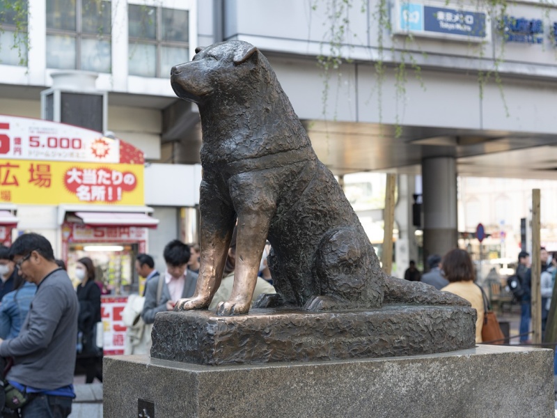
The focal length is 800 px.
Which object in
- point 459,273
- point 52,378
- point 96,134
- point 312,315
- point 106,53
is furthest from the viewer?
point 106,53

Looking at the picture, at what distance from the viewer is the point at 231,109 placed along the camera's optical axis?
127 inches

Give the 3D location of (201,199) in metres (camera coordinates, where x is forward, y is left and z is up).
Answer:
(3.48, 0.33, 0.04)

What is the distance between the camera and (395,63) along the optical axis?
13109 millimetres

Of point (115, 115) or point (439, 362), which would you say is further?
point (115, 115)

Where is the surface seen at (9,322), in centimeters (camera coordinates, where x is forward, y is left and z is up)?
(582, 196, -82)

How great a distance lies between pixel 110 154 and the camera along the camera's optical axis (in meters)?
12.7

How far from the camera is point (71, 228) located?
1245 centimetres

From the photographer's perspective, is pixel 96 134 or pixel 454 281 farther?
pixel 96 134

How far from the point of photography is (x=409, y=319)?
3.37 metres

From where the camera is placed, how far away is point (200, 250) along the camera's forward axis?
136 inches

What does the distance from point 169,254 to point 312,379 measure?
421 centimetres

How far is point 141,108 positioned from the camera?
16109 millimetres

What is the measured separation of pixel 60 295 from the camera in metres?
5.01

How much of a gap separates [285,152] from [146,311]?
4220 mm

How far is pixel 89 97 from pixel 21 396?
892cm

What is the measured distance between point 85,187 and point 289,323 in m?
9.97

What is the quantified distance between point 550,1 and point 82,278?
974cm

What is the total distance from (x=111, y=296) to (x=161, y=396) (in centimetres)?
920

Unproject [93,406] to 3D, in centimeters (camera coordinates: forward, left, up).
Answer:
(739, 171, -182)

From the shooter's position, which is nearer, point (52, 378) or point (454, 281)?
point (52, 378)

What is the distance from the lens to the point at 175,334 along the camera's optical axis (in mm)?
3209

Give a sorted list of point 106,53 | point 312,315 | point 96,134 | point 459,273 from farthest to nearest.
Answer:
point 106,53, point 96,134, point 459,273, point 312,315
